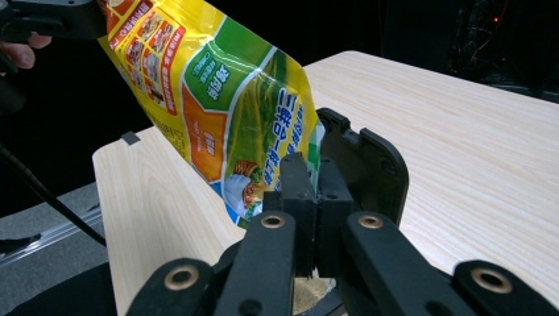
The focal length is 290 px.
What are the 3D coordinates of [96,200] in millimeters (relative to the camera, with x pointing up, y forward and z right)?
(-199, 1309, -838)

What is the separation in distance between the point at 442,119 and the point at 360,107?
122mm

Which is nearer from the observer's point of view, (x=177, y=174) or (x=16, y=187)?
(x=177, y=174)

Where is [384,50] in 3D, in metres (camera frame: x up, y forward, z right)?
(0.588, 1.566, 0.577)

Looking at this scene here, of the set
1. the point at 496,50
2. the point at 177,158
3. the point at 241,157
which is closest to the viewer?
the point at 241,157

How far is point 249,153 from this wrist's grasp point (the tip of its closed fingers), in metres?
0.045

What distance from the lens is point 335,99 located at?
0.508m

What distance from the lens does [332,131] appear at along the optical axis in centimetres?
16.2

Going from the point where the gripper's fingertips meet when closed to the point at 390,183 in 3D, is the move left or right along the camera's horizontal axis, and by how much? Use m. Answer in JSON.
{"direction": "right", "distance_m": 0.040}

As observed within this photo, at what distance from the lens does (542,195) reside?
11.29 inches

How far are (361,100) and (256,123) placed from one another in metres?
0.396

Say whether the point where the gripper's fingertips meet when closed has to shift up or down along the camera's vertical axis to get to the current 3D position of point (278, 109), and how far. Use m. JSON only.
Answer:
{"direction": "up", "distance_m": 0.027}

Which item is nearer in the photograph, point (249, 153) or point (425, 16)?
point (249, 153)

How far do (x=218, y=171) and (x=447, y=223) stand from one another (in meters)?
0.235

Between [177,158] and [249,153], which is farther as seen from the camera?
[177,158]

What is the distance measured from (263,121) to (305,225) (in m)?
0.065

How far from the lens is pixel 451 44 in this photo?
55.16 inches

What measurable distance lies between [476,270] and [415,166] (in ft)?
1.041

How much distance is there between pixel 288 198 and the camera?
0.257ft

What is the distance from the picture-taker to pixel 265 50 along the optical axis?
119mm

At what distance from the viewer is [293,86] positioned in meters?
0.122

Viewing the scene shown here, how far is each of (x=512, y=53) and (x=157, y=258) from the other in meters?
2.039

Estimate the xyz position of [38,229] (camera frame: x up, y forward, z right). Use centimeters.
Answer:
(-31.4, 123.3, -104.2)

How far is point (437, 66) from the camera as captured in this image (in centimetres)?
148.8

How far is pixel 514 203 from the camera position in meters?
0.284

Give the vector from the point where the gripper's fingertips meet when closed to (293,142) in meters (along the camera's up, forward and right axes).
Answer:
(0.013, 0.019, -0.002)

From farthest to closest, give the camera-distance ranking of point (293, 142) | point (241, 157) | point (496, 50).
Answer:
point (496, 50), point (241, 157), point (293, 142)
